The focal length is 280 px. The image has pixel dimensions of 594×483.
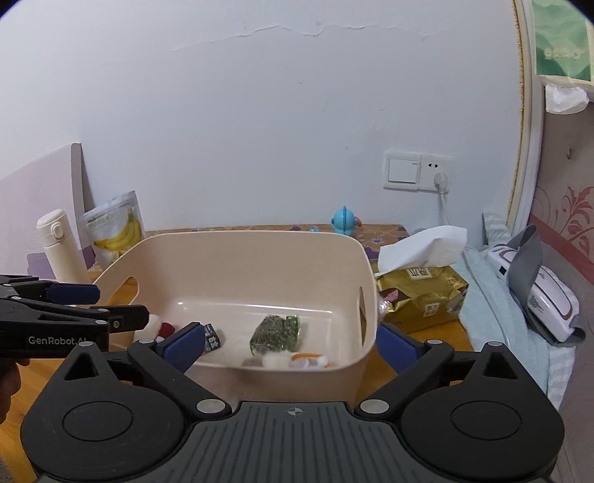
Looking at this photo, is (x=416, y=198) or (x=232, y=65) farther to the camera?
(x=416, y=198)

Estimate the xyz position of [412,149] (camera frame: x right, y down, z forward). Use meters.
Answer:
(0.267, -0.255, 0.552)

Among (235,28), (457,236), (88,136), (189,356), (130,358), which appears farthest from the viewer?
(88,136)

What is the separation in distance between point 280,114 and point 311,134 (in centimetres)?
8.0

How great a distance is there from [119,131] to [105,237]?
31.0 cm

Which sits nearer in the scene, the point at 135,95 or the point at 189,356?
the point at 189,356

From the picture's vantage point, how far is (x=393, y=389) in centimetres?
6.4

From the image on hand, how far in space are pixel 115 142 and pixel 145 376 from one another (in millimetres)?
724

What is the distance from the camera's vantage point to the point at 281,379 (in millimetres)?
173

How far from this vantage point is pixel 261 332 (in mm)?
315

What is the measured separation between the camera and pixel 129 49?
0.43 metres

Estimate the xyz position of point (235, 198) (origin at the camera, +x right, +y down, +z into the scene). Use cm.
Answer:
(-13.8, -15.0, 63.3)

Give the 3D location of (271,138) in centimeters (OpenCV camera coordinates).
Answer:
(-5.1, -26.8, 55.9)

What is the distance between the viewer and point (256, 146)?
56.9 cm

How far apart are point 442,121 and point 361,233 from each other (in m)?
0.33

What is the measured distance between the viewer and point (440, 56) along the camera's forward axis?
42.6 cm

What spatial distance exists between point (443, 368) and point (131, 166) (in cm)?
74.8

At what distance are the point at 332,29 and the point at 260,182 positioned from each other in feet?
1.28

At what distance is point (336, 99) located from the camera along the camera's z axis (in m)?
0.51

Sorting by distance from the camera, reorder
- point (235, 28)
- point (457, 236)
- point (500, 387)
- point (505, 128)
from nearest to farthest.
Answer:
point (500, 387), point (457, 236), point (235, 28), point (505, 128)

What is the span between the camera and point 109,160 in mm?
580

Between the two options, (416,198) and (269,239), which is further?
(416,198)

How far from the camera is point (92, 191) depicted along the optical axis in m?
0.62
